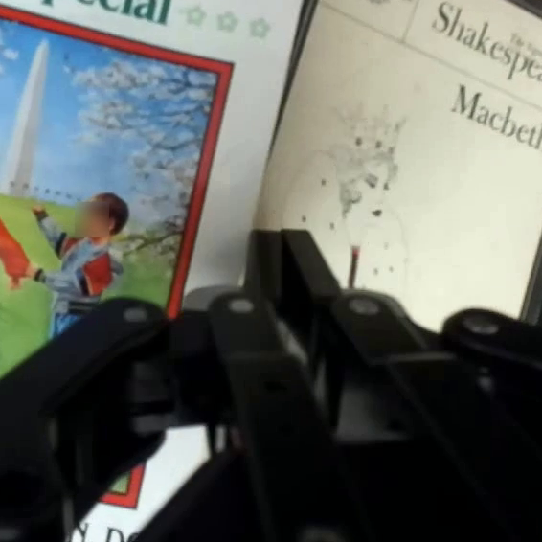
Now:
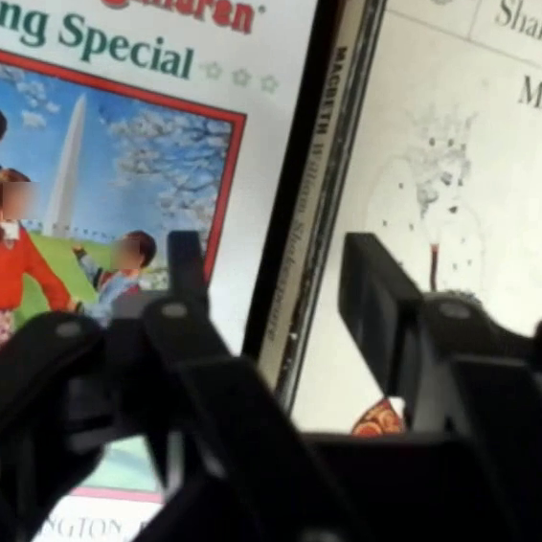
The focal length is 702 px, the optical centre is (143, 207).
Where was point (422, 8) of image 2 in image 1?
[357, 5]
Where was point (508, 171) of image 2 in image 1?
[436, 180]
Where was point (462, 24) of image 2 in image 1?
[397, 26]
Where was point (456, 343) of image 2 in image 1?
on the gripper
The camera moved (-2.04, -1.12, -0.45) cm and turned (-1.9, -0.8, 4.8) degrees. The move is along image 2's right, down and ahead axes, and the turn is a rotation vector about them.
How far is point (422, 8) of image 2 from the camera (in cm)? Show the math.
Same point in image 1: (357, 5)
Lens distortion: small
Corrected for the turn = (357, 5) rotated by (1.9, 0.8, -4.8) degrees = (351, -39)
Disparity in x = 351 - 422 = -71 px
Pixels from centre = 351 - 143 = 208 px
Depth = (focal length · move right - pixels from centre · move ahead) / disparity = (702 · (-2.04) - 208 · (-0.45)) / (-71) = (-1432.08 - (-93.6)) / (-71) = -1338.48 / (-71) = 18.9 cm
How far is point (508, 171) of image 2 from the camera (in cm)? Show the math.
Same point in image 1: (436, 180)
Lens distortion: small
Corrected for the turn = (436, 180) rotated by (1.9, 0.8, -4.8) degrees = (444, 131)
Disparity in x = 444 - 508 = -64 px
Pixels from centre = 444 - 143 = 301 px
Depth = (focal length · move right - pixels from centre · move ahead) / disparity = (702 · (-2.04) - 301 · (-0.45)) / (-64) = (-1432.08 - (-135.45)) / (-64) = -1296.63 / (-64) = 20.3 cm
